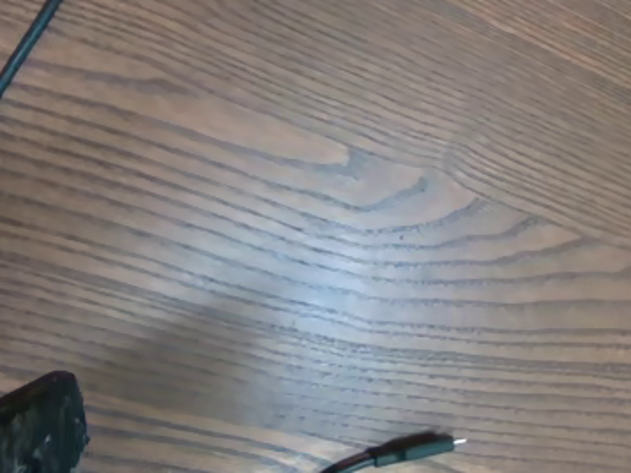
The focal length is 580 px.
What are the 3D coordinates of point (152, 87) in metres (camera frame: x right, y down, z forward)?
(-0.065, -0.060, 0.235)

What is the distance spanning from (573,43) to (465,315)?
0.531ft

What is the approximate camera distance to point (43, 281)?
0.218 m

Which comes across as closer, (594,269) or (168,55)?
(168,55)

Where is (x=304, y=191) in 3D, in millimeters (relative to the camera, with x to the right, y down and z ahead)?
(-4, -19, 248)

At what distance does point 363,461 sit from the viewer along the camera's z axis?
0.241m

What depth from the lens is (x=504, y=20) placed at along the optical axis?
285mm

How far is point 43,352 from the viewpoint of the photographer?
0.217 meters

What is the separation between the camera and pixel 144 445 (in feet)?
0.731

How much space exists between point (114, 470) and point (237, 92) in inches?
6.03

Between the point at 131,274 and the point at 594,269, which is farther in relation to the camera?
the point at 594,269

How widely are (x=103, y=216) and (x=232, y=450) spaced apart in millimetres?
103

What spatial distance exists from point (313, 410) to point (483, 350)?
84mm

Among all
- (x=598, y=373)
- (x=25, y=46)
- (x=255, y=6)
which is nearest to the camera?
(x=25, y=46)

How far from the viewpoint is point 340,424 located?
24.3 centimetres

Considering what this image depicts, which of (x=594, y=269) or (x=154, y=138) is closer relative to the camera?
(x=154, y=138)

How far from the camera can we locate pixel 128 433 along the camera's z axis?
22.2 centimetres

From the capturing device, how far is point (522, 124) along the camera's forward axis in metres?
0.282

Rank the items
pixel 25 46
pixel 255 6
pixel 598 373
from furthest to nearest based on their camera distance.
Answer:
pixel 598 373 > pixel 255 6 > pixel 25 46

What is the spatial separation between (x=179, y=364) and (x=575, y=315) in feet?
0.621

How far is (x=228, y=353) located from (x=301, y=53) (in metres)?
0.132

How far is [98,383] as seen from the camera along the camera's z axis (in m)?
0.220

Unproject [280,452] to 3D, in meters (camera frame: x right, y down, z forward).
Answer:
(-0.013, 0.086, 0.235)
